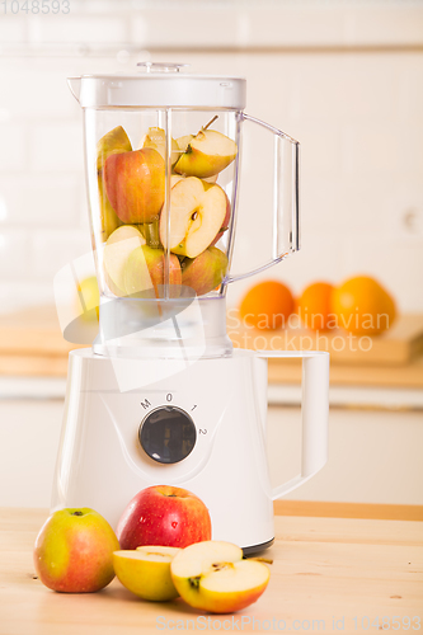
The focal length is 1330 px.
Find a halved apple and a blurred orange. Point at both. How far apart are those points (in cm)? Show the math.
Halved apple: at (217, 577), depth: about 90.1 cm
Blurred orange: at (363, 306), depth: about 183.8 cm
Difference across the image: about 28.0 cm
Depth difference = 183.8 - 90.1 = 93.7 cm
Straight-line distance = sqrt(difference across the image^2 + depth difference^2) = sqrt(28.0^2 + 93.7^2) = 97.8 cm
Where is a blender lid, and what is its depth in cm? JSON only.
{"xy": [159, 89], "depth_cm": 102.0}
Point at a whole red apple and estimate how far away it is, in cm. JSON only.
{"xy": [164, 518], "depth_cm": 95.5}
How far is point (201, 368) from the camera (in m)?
1.028
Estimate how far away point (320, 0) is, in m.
2.174
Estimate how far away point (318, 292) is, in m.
1.910
